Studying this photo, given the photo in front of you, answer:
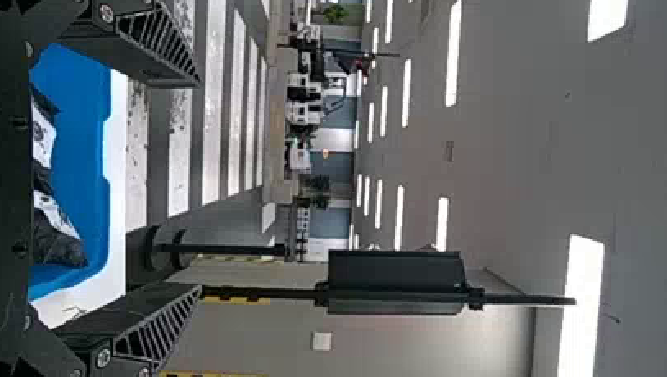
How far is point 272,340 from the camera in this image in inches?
99.18

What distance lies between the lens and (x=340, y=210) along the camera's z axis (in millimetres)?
11999

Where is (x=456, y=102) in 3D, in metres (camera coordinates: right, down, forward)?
(1.515, -1.064, 4.375)

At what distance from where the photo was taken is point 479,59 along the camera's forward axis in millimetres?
3784

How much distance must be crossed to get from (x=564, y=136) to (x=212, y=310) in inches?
105.85

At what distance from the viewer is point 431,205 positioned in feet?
16.588

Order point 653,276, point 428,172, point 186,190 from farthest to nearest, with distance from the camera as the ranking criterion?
point 428,172, point 186,190, point 653,276

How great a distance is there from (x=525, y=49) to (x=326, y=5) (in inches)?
381.77

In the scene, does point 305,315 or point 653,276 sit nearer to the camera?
point 653,276

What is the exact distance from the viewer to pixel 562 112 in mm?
2396

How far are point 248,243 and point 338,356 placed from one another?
11.043 ft

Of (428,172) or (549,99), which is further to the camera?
(428,172)

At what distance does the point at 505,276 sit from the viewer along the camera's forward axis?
3.018 meters

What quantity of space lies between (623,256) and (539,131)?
1.115 meters

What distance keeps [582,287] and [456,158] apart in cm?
238.3

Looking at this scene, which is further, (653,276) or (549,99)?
(549,99)

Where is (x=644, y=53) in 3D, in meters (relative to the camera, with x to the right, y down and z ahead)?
(1.574, -0.685, 1.791)

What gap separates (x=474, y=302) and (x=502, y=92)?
2.259 meters

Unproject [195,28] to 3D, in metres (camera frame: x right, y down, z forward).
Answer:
(-1.147, -1.334, 2.913)

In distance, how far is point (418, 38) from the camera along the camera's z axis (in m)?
6.077

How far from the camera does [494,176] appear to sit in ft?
10.942

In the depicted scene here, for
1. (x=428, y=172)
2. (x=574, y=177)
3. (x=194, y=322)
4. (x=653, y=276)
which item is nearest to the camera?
(x=653, y=276)

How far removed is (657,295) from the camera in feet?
5.419
